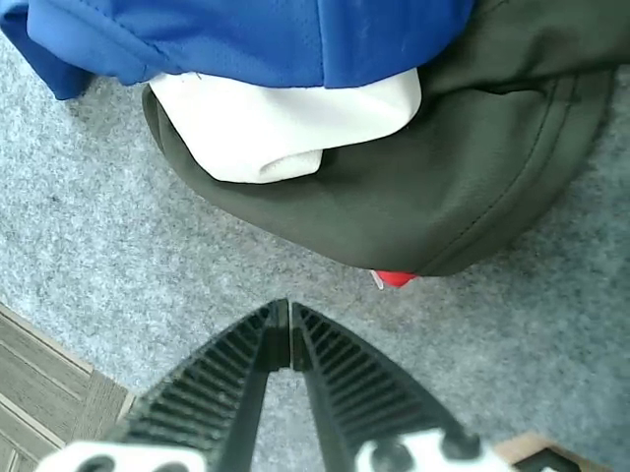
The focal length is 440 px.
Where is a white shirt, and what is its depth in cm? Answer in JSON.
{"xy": [277, 129], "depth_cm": 15.2}
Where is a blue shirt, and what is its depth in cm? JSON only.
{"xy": [247, 34], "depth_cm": 12.3}
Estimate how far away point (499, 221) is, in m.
0.154
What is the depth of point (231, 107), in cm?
15.0
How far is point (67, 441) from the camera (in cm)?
119.2
